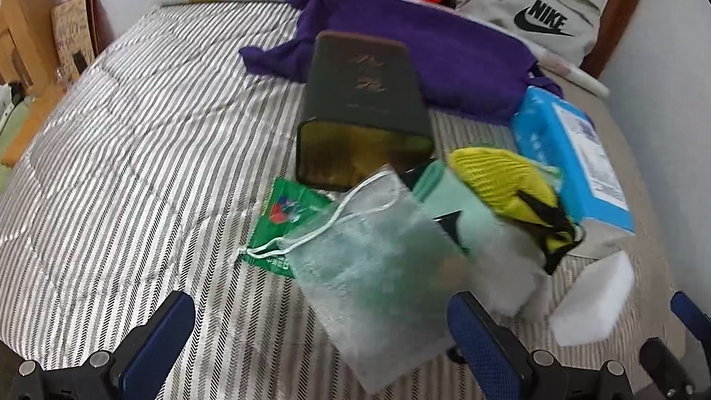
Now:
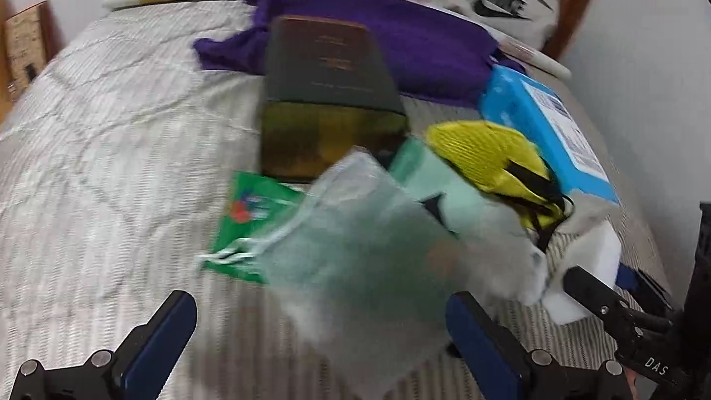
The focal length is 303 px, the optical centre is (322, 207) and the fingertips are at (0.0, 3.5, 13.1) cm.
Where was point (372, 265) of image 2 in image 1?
[388, 271]
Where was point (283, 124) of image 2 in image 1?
[318, 139]
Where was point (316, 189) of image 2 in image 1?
[345, 200]
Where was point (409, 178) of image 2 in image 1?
[428, 197]
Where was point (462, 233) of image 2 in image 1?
[474, 250]
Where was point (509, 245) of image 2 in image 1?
[516, 265]
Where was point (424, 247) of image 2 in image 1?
[436, 260]
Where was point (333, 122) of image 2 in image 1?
[365, 139]
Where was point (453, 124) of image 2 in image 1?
[474, 149]
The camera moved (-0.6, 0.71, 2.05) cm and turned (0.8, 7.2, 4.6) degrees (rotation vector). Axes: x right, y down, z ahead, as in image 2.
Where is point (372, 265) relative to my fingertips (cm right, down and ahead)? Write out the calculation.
Same point in image 1: (388, 271)
Lens distortion: small
With the camera's turn undone = (388, 271) rotated by (-0.8, -7.2, -4.6) degrees = (354, 270)
Shift in x = 354 - 372 = -18 px
Pixels from centre = 354 - 322 = 32 px
Depth = (focal length × move right - pixels from centre × move ahead) / shift = (303 × (-0.6) - 32 × 2.05) / (-18) = (-181.8 - 65.6) / (-18) = -247.4 / (-18) = 13.7 cm
Right of the camera = (x - centre x) × depth / focal length = (372 - 322) × 13.7 / 303 = 2.3 cm
Down from the camera = (y - centre y) × depth / focal length = (265 - 207) × 13.7 / 303 = 2.6 cm
Offset = (right, down, depth) - fingertips = (2.3, 2.6, 13.7) - (0.0, 3.5, 13.1) = (2.3, -0.9, 0.6) cm
Between the fingers? maybe
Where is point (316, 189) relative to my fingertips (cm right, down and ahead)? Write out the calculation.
Same point in image 1: (345, 200)
Lens distortion: small
With the camera's turn undone = (345, 200) rotated by (-0.8, -7.2, -4.6) degrees = (306, 204)
Shift in y = 204 - 189 = 15 px
Pixels from centre = 204 - 207 = -3 px
Depth = (focal length × move down - pixels from centre × move ahead) / shift = (303 × 0.71 - (-3) × 2.05) / 15 = (215.13 - (-6.15)) / 15 = 221.28 / 15 = 14.8 cm
Right of the camera = (x - centre x) × depth / focal length = (316 - 322) × 14.8 / 303 = -0.3 cm
Down from the camera = (y - centre y) × depth / focal length = (189 - 207) × 14.8 / 303 = -0.9 cm
Offset = (right, down, depth) - fingertips = (-0.3, -0.9, 14.8) - (0.0, 3.5, 13.1) = (-0.3, -4.4, 1.7) cm
Between the fingers? no
